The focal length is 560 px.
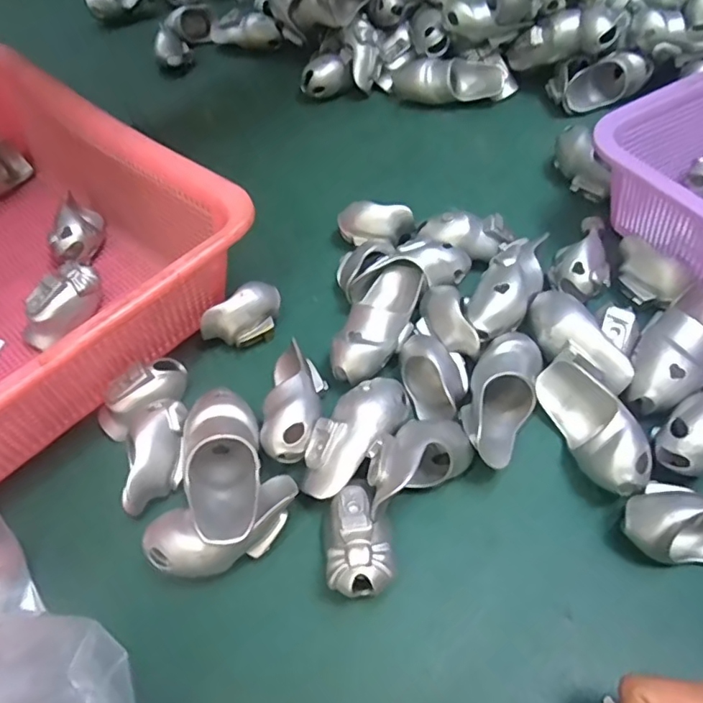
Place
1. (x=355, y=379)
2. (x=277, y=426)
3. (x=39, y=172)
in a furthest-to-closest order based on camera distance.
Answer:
(x=39, y=172) → (x=355, y=379) → (x=277, y=426)

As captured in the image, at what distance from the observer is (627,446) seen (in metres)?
0.293

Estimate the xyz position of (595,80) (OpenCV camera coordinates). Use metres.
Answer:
(0.226, -0.251, 0.520)

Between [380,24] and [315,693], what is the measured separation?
22.30 inches

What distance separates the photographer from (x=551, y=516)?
1.009 feet

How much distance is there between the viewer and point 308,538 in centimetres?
30.0

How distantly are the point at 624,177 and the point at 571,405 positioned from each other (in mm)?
159

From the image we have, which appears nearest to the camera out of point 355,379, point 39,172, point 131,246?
point 355,379

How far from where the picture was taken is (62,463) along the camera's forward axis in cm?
33.9

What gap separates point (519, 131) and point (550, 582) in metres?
0.398

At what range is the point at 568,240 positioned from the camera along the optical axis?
427 mm

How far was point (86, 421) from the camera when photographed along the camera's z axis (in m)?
0.353

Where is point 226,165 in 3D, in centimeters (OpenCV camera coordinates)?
(-11.3, -16.9, 50.9)

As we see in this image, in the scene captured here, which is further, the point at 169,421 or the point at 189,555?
the point at 169,421

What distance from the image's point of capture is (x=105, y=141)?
401 mm

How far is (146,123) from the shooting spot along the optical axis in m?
0.555

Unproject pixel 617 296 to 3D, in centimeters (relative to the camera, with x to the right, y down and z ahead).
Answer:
(18.3, -3.8, 38.5)

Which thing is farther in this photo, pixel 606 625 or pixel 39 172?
pixel 39 172

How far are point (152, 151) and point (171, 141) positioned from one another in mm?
174

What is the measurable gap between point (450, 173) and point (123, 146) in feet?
0.852

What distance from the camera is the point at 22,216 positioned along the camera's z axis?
0.476 meters

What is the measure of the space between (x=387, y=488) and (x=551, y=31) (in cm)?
44.1

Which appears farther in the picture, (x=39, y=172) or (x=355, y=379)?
(x=39, y=172)
